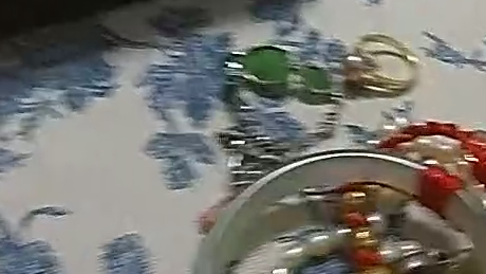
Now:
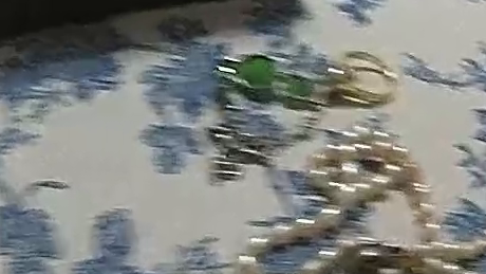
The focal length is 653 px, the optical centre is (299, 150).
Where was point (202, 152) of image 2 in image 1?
[215, 161]
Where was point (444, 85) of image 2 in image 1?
[469, 65]
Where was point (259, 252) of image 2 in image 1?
[291, 266]
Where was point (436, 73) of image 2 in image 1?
[459, 53]
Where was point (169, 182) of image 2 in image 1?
[182, 198]
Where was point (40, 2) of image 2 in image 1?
[19, 3]
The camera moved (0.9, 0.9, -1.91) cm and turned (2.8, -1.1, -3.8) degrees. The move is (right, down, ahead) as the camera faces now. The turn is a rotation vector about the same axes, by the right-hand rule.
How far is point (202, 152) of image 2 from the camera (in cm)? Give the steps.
In image 1: (215, 161)
Lens distortion: small
Corrected for the turn = (215, 161) rotated by (-2.8, 1.1, 3.8) degrees = (226, 188)
Shift in y = 188 - 152 = 36 px
Pixels from centre = 188 - 150 = 38 px
Depth = (focal length · move down - pixels from centre · move ahead) / shift = (653 · 0.9 - 38 · (-1.91)) / 36 = (587.7 - (-72.58)) / 36 = 660.28 / 36 = 18.3 cm
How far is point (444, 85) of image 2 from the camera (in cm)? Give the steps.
In image 1: (469, 65)
Lens distortion: too large to triangulate
Depth by eye ≈ 21.8 cm
